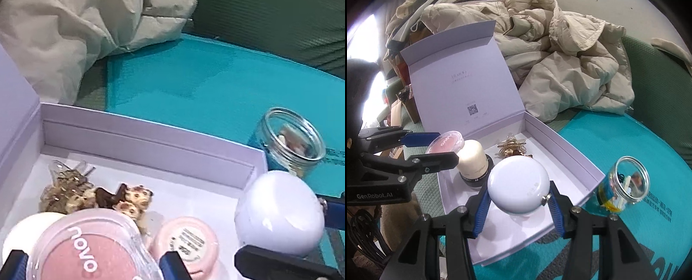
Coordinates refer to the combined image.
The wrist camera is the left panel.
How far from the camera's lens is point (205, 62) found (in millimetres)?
529

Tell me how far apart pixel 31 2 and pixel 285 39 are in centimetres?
58.3

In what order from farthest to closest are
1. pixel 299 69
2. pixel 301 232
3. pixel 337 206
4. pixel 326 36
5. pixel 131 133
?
pixel 326 36
pixel 299 69
pixel 131 133
pixel 337 206
pixel 301 232

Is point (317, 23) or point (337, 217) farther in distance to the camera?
point (317, 23)

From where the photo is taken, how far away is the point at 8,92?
0.755 ft

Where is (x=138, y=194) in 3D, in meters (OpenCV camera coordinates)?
(-0.025, 0.041, 0.236)

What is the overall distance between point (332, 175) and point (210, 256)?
0.286m

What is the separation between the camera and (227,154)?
29.1cm

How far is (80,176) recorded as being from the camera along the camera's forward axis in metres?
0.240

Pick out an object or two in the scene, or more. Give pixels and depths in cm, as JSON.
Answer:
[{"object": "round pink blush compact", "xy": [98, 276], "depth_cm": 9.2}, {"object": "small pink jar", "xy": [188, 247], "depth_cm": 21.0}, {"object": "open white box", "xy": [156, 146], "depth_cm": 29.3}]

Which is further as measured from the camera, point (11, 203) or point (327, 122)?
point (327, 122)

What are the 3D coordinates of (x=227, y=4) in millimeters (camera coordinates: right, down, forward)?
(128, -283, 605)

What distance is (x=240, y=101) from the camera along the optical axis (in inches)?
18.33

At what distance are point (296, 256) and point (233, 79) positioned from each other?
412mm

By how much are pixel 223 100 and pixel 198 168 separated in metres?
0.179

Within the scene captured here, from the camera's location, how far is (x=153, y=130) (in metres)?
0.284

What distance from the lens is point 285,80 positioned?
0.574 m

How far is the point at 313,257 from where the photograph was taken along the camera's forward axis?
29.5 cm
